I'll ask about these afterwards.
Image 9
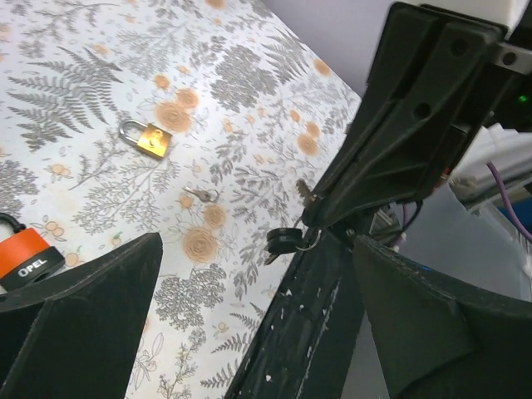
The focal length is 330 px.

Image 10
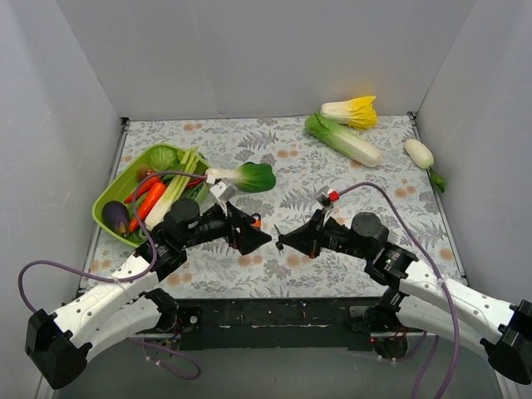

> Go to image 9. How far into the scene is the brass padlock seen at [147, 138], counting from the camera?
37.8 cm.
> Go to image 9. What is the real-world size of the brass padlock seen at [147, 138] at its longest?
6.1 cm.
